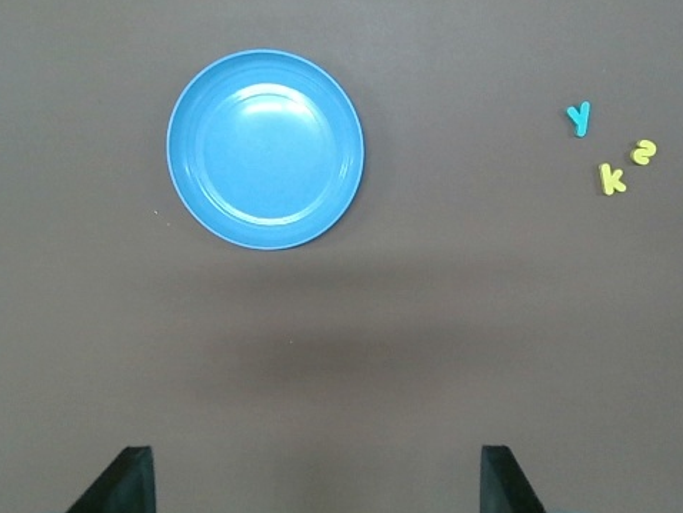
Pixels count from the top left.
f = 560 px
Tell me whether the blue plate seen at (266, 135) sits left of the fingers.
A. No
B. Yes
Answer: B.
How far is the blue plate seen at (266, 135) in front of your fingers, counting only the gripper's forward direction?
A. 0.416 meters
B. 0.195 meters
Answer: A.
